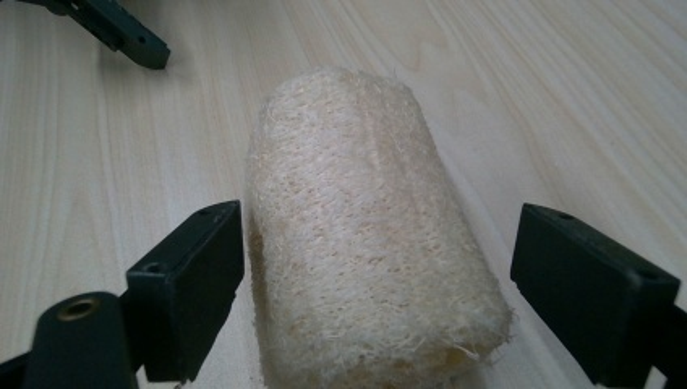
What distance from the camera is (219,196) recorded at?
151mm

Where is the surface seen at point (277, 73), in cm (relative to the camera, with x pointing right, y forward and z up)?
(-3.4, 18.1, 6.2)

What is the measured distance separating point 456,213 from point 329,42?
138 millimetres

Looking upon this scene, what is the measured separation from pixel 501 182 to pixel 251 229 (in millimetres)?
109

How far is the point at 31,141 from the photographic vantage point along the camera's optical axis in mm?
171

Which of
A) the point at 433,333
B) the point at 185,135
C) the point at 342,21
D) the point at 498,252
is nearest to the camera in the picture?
the point at 433,333

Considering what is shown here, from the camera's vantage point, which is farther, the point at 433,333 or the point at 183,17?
the point at 183,17

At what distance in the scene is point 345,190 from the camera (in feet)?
0.272

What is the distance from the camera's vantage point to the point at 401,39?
187 millimetres

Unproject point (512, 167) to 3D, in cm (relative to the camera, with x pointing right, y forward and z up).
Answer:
(7.2, 15.0, 1.1)

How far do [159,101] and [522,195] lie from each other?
177 mm

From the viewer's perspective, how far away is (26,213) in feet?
0.503

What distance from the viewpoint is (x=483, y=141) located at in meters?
0.156

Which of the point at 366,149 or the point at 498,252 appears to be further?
the point at 498,252

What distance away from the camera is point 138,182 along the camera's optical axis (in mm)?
157

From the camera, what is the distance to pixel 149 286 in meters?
0.060

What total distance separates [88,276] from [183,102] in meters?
0.090

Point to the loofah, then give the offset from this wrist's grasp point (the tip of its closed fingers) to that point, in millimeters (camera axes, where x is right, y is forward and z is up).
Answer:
(365, 260), offset (-4, -38, -7)
